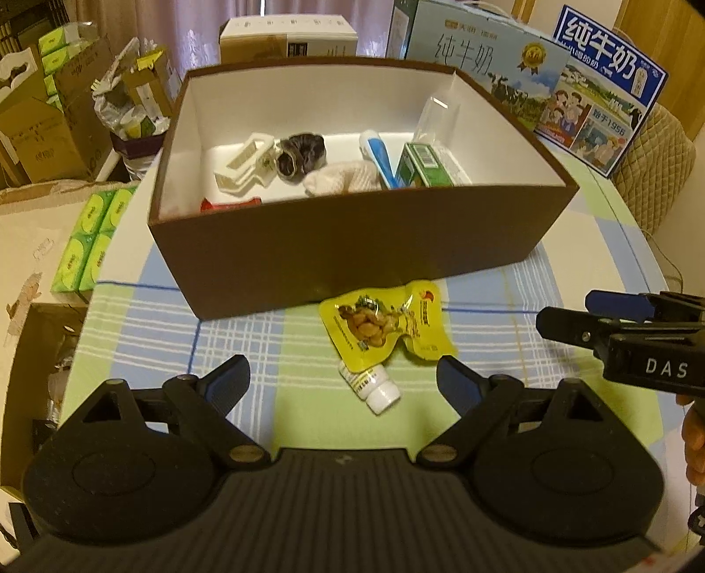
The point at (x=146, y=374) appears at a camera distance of 8.8 inches.
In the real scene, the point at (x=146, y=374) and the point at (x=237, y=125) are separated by 11.8 inches, point to point.
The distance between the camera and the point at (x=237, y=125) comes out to 14.1 inches.
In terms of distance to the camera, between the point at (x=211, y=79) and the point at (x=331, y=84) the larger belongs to the point at (x=331, y=84).
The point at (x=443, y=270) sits 11.5 inches from the camera.
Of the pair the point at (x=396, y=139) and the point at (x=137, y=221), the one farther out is the point at (x=396, y=139).
